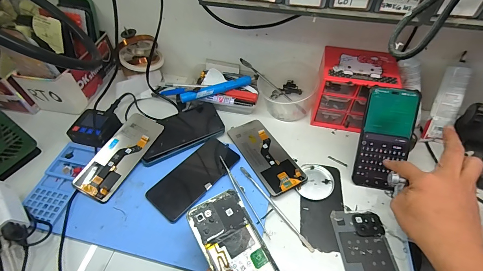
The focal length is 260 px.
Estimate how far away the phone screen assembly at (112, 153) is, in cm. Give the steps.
Edges: (150, 119), (87, 195)
Actual size across the view ≈ 17.4 cm
Apparent size = sqrt((150 - 87)^2 + (195 - 119)^2) = 99 px
Depth = focal length * actual size / apparent size = 260 * 17.4 / 99 = 45.7 cm
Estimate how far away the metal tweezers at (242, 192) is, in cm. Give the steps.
Edges: (219, 158), (269, 236)
Actual size across the view ≈ 14.9 cm
Apparent size = sqrt((269 - 219)^2 + (236 - 158)^2) = 93 px
Depth = focal length * actual size / apparent size = 260 * 14.9 / 93 = 41.7 cm
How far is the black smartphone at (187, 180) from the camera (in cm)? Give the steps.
Edges: (157, 210), (226, 145)
Actual size across the view ≈ 16.1 cm
Apparent size = sqrt((226 - 157)^2 + (210 - 145)^2) = 95 px
Depth = focal length * actual size / apparent size = 260 * 16.1 / 95 = 44.1 cm
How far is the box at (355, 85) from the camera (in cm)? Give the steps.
Edges: (318, 73), (402, 87)
Actual size across the view ≈ 16.5 cm
Apparent size = sqrt((402 - 318)^2 + (87 - 73)^2) = 85 px
Depth = focal length * actual size / apparent size = 260 * 16.5 / 85 = 50.5 cm
